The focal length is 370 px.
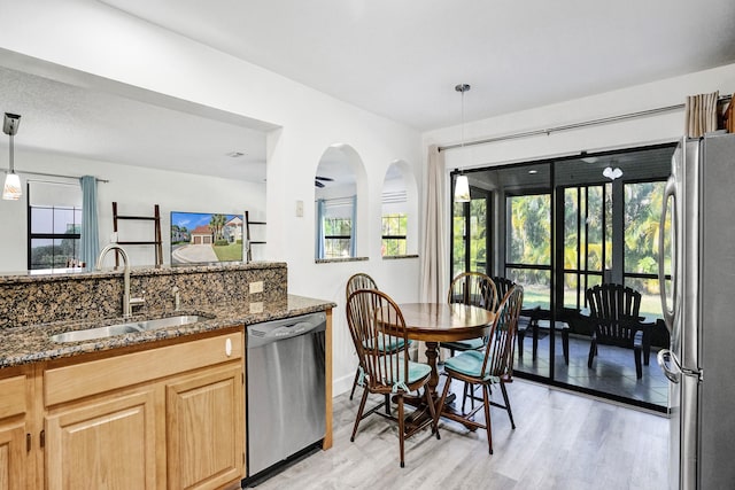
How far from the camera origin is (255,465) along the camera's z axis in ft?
6.60

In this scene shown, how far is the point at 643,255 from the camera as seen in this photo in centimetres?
309

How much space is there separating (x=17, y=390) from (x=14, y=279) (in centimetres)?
66

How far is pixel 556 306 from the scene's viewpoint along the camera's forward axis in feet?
11.6

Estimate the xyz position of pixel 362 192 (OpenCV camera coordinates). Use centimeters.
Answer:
(-5, -51, 363)

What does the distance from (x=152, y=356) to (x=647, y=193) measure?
12.0 ft

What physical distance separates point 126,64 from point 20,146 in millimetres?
3945

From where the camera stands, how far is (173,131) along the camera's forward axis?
3.99m

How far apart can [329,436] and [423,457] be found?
0.60 metres

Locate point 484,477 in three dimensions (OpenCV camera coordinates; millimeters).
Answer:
(647, 1295, 2080)

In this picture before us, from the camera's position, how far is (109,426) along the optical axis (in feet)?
4.94

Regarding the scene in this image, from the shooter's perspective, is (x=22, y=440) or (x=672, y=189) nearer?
(x=22, y=440)

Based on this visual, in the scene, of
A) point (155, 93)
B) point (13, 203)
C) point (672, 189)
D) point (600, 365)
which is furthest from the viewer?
point (13, 203)

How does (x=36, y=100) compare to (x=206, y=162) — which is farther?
(x=206, y=162)

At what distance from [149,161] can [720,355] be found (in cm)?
634

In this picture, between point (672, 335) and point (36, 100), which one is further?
point (36, 100)

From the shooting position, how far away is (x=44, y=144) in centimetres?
451

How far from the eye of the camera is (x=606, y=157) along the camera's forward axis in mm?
3240

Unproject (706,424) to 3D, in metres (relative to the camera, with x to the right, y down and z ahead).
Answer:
(1.39, 0.73, 1.53)

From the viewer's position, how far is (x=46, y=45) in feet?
5.78

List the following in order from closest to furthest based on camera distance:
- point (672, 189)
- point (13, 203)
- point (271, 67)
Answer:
point (672, 189) < point (271, 67) < point (13, 203)

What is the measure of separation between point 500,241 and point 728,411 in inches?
99.0

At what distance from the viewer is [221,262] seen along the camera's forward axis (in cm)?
276
